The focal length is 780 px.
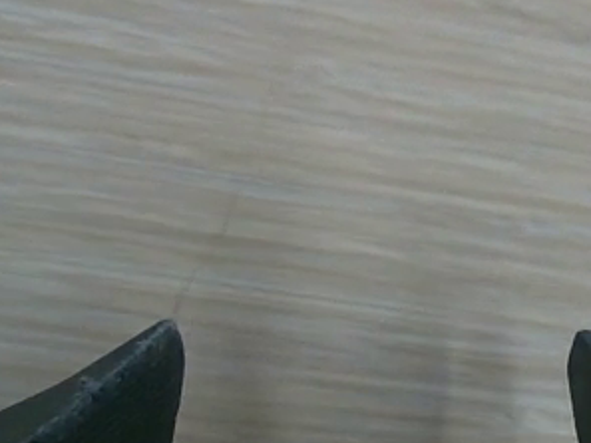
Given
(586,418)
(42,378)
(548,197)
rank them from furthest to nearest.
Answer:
(548,197) → (42,378) → (586,418)

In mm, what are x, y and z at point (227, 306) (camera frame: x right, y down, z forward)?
(-16, 20, 189)

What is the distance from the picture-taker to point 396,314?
0.620ft

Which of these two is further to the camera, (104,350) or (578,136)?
(578,136)

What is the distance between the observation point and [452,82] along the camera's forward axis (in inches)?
8.41

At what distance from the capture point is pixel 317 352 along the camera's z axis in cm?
18.5

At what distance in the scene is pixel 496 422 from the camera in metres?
0.180

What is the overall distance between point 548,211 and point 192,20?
108 mm

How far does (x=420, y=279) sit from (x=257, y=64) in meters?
0.072

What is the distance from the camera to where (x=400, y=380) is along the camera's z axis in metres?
0.183

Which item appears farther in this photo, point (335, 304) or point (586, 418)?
point (335, 304)

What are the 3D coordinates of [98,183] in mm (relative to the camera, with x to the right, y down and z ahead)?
(-47, -9, 199)

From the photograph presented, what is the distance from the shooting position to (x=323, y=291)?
191 mm

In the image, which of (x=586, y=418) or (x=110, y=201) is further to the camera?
(x=110, y=201)

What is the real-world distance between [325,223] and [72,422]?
106 mm

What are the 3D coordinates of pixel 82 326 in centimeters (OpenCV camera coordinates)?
(-4.8, 2.4, 18.6)

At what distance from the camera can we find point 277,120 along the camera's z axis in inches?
8.17

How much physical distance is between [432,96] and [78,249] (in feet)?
0.325

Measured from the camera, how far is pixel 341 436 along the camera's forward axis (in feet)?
0.585

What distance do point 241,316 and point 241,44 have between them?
75 mm

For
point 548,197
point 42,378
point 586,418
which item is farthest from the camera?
point 548,197

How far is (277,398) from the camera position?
0.594ft

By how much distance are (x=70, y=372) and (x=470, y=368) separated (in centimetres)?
9.2
